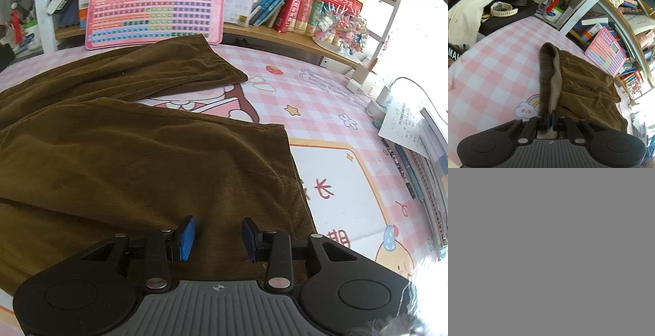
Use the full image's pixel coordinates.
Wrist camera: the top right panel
- I need to know which of the pink checked mat at (499, 67) and the pink chart board at (607, 51) is farther from the camera. Tell me briefly.
- The pink chart board is further away.
- I need to know which of the spot at (475, 42) and the spot at (512, 28) is farther from the camera. Tell me briefly.
- The spot at (512, 28) is further away.
- I need to know which of the spot at (494, 46) and the spot at (496, 123) is farther from the camera. Tell me briefly.
- The spot at (494, 46) is further away.
- I need to know which of the spot at (504, 41) and the spot at (519, 20) is farther from the camera. Tell me briefly.
- The spot at (519, 20) is further away.
- What's the depth to the spot at (527, 55)? Roughly is fine. Tell me briefly.
- Around 22 cm.
- Distance from the pink chart board at (607, 51) to the spot at (475, 42)? Roughly is fine. Tell me briefly.
- About 62 cm apart.
- How far is the spot at (512, 28) to the pink checked mat at (499, 67)? Roughly is fine. Tell me briefly.
- About 17 cm apart.
